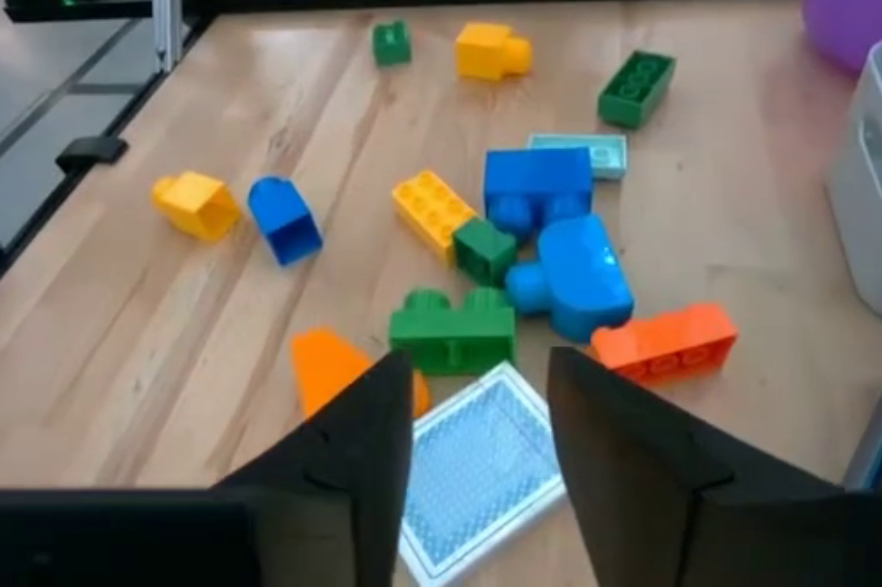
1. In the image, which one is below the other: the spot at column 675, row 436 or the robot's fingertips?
The spot at column 675, row 436.
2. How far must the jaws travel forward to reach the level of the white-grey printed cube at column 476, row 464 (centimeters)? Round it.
11 cm.
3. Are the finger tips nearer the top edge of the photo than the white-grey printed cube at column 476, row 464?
Yes.
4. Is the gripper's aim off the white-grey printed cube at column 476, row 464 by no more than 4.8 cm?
No.
